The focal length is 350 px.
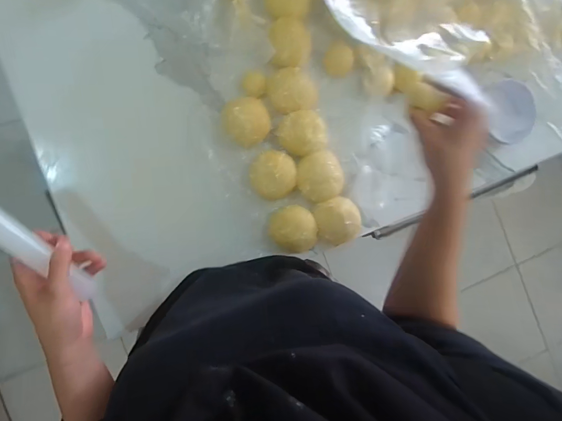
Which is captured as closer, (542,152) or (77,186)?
(77,186)

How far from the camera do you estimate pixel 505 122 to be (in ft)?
1.957

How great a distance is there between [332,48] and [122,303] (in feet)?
1.584

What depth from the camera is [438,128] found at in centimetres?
39.5

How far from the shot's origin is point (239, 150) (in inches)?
19.27

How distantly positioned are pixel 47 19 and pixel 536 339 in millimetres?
1916

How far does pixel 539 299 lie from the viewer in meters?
1.671

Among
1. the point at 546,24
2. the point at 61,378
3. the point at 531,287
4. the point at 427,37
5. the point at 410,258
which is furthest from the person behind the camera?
the point at 531,287

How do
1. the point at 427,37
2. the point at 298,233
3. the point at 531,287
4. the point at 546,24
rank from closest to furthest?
the point at 298,233 < the point at 427,37 < the point at 546,24 < the point at 531,287

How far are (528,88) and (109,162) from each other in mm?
661

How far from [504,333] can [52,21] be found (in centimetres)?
191.4

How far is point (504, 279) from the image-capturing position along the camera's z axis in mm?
1588

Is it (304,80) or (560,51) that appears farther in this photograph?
(560,51)

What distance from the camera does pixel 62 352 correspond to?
0.325 meters

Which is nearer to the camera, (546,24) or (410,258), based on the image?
(410,258)

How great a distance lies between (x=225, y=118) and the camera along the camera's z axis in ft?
1.581

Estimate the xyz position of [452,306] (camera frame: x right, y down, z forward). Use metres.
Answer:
(0.195, 0.110, 0.418)

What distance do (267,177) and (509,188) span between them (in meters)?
0.954

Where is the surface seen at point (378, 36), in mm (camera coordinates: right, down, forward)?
(125, -226, 466)

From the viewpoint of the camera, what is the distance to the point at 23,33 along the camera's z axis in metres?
0.430

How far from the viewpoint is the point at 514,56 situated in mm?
590

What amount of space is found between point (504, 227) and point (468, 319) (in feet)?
1.500

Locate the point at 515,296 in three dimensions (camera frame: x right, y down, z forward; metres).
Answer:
(0.996, 0.365, 1.567)
